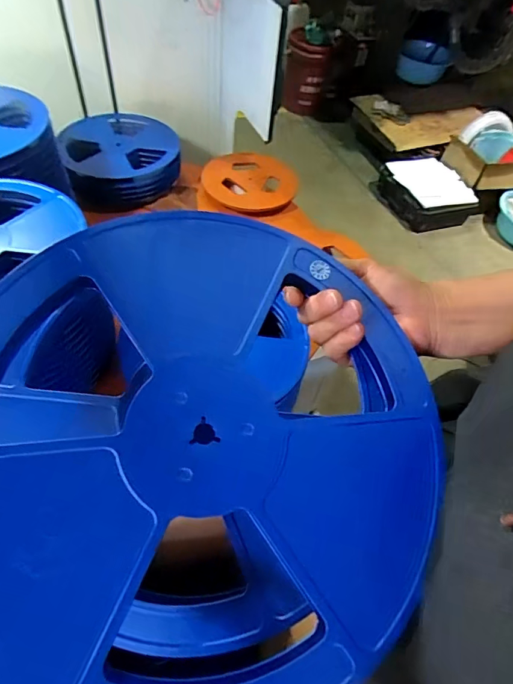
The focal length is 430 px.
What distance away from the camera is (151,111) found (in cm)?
143.3

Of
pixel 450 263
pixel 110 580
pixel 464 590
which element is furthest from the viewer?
pixel 450 263

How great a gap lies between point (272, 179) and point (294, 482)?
1127mm

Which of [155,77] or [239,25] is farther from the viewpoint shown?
[155,77]

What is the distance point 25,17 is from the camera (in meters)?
1.069

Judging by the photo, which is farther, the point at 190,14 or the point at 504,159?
the point at 504,159

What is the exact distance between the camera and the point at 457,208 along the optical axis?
1.987 meters

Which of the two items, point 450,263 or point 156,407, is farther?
point 450,263

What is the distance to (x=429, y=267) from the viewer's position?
203.2cm

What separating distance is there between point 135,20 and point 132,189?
476 millimetres

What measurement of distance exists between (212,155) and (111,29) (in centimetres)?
48.4

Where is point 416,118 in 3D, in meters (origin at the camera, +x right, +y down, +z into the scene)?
(0.860, -1.200, 2.337)

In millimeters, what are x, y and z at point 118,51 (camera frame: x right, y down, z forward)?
(-398, -840, 1257)

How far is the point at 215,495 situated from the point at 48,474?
99mm

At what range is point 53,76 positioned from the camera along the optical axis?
1184 millimetres

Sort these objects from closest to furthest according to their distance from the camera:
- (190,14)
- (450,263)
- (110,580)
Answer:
(110,580), (190,14), (450,263)

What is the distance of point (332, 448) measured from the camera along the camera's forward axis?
0.291 m

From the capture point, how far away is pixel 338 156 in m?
2.380

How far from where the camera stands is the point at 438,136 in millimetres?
2273

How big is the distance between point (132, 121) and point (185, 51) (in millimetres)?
256

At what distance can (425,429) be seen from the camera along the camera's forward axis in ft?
1.000

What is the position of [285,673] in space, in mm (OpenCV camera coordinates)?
(16, 183, 240)
